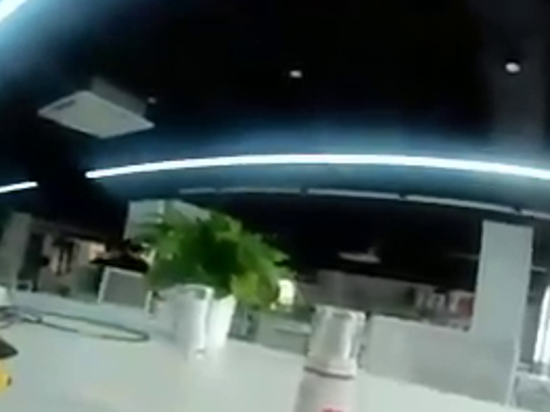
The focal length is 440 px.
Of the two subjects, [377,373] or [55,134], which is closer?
[377,373]

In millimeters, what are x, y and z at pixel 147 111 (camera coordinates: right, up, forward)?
(-1121, 905, 3913)

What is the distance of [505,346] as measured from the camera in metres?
1.019

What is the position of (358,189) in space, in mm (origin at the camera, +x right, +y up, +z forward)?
(899, 204, 4762)

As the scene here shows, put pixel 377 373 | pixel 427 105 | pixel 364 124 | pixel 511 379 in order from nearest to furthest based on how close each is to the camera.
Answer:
pixel 511 379 < pixel 377 373 < pixel 427 105 < pixel 364 124

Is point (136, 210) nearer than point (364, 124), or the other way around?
point (364, 124)

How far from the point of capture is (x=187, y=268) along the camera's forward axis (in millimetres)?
909

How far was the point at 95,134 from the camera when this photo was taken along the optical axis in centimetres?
425.1

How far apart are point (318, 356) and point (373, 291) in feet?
16.063

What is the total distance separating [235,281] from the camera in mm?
927

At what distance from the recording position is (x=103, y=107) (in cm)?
376.3

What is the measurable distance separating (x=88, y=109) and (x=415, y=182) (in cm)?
325.4

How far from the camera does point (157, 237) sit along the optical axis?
95.6 cm

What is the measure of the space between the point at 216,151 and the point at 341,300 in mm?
2164

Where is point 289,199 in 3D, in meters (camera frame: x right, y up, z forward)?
(0.173, 0.077, 5.240)

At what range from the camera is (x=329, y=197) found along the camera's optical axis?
16.859 feet

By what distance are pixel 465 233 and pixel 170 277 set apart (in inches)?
189.70

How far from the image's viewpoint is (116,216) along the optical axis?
4.788 meters

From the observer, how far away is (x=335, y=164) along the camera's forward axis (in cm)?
441.6

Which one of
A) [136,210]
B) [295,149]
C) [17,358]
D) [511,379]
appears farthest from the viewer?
[136,210]

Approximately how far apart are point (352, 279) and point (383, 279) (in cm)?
36.8

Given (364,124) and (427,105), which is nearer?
(427,105)

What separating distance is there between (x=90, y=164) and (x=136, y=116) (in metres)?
1.313
